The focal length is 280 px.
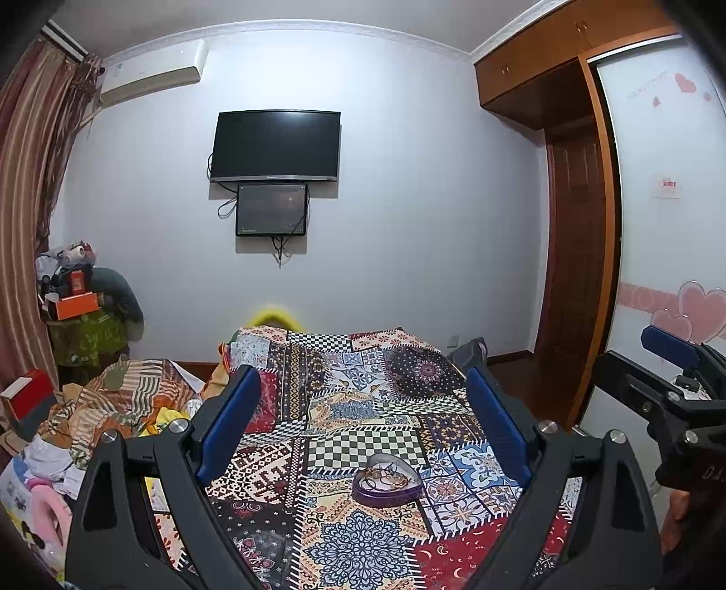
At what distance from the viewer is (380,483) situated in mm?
344

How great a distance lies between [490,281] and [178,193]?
2194mm

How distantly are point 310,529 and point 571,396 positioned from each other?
1985 mm

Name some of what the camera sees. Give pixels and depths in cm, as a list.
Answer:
- wooden door (574, 272): 163.2 cm
- heart-shaped purple tin (387, 481): 34.6 cm
- dark television (277, 145): 135.0 cm
- patchwork quilt (363, 409): 63.6 cm

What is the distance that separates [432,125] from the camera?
1598mm

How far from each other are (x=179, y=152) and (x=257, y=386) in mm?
1816

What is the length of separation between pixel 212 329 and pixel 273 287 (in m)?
0.48

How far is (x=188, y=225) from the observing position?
137.3 centimetres

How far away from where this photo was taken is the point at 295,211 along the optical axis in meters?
1.45

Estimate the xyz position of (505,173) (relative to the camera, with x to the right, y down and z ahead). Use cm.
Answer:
(107.2, -90.7, 178.9)

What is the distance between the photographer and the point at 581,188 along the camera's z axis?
1.49 meters

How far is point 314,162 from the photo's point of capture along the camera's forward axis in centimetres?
142.3

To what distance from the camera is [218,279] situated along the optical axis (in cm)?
148.1

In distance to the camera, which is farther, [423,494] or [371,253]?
[371,253]

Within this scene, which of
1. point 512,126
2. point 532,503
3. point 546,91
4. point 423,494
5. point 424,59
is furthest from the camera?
point 512,126

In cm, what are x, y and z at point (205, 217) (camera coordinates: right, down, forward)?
(-92.6, -43.7, 139.3)

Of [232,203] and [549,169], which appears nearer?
[232,203]

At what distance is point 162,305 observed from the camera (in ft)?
4.63
